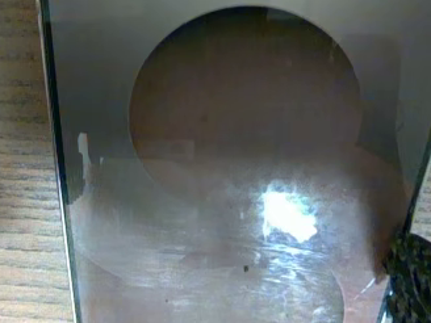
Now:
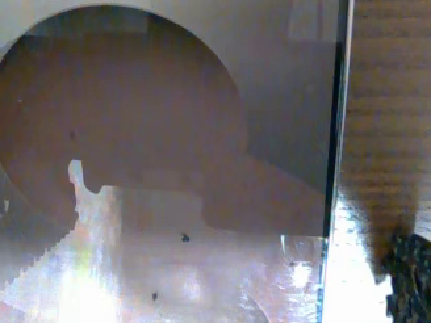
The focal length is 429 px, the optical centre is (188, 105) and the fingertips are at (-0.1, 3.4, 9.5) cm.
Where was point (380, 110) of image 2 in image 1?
out of view
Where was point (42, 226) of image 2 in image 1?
[158, 198]
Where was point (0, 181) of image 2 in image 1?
[128, 154]
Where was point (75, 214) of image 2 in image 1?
[188, 190]
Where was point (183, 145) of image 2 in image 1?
[298, 133]
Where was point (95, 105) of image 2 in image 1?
[227, 94]
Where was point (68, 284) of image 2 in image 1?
[168, 253]
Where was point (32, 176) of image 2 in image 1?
[157, 152]
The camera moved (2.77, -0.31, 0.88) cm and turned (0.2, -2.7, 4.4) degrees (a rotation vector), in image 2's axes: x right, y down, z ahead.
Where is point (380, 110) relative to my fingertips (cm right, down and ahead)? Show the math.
Same point in image 1: out of view, so can't triangulate
Estimated depth ≈ 8.2 cm
Right of the camera = (x - centre x) × depth / focal length = (380 - 188) × 8.2 / 429 = 3.7 cm
Down from the camera = (y - centre y) × depth / focal length = (110 - 105) × 8.2 / 429 = 0.1 cm
From the fingertips = (right, down, depth) - fingertips = (3.7, 0.1, 8.2) - (-0.1, 3.4, 9.5) = (3.8, -3.3, -1.3) cm
Between the fingers? no
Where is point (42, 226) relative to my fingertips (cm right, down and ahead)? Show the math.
Same point in image 1: (158, 198)
Lens distortion: small
Corrected for the turn = (158, 198) rotated by (-0.2, 2.7, -4.4) degrees = (185, 201)
Disparity in x = 185 - 42 = 143 px
Pixels from centre = 185 - 188 = -3 px
Depth = (focal length × move right - pixels from centre × move ahead) / disparity = (429 × 2.77 - (-3) × 0.88) / 143 = (1188.33 - (-2.64)) / 143 = 1190.97 / 143 = 8.3 cm
Right of the camera = (x - centre x) × depth / focal length = (42 - 188) × 8.3 / 429 = -2.8 cm
Down from the camera = (y - centre y) × depth / focal length = (226 - 105) × 8.3 / 429 = 2.3 cm
From the fingertips = (right, down, depth) - fingertips = (-2.8, 2.3, 8.3) - (-0.1, 3.4, 9.5) = (-2.7, -1.1, -1.2) cm
Between the fingers? maybe
